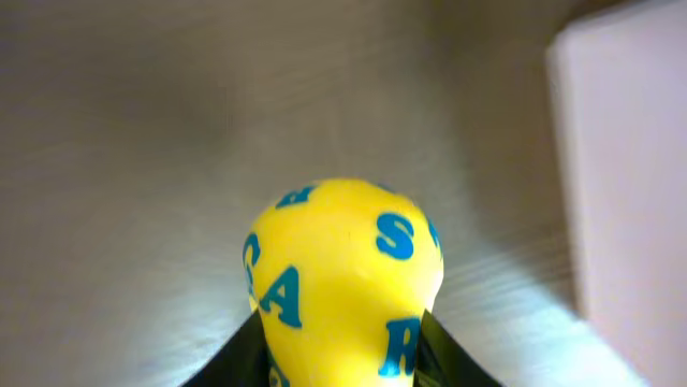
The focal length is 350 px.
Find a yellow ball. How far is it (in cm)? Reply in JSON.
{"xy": [345, 262], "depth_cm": 7.4}
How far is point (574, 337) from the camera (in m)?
0.235
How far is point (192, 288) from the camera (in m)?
0.215
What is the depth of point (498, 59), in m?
0.180
